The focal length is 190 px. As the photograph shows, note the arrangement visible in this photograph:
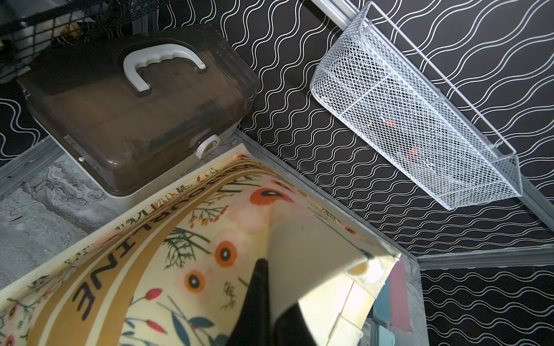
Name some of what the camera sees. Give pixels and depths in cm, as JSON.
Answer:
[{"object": "brown-lidded box", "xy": [134, 113], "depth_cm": 26.6}]

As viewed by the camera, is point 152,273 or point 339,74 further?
point 339,74

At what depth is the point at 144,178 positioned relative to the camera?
0.296 metres

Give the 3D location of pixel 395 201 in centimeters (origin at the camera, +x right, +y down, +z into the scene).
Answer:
(40.1, 11.7, 63.4)

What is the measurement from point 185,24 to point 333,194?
2.104ft

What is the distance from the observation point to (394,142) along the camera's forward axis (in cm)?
34.4

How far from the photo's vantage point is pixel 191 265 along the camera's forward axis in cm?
11.6

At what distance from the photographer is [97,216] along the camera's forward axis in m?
0.361

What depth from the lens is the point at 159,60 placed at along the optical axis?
32.1 cm

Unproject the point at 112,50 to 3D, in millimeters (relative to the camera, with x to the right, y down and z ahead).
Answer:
(-237, -156, 284)

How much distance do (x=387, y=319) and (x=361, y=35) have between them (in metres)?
0.705

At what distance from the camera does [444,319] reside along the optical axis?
0.660 m

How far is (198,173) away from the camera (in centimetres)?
19.6

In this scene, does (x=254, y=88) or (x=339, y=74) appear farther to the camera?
(x=254, y=88)

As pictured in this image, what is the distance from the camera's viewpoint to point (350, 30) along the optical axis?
0.935ft

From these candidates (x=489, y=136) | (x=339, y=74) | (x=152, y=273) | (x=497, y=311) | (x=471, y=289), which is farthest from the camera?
(x=471, y=289)

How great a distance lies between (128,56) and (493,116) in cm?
66.4

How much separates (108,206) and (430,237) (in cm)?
95.5
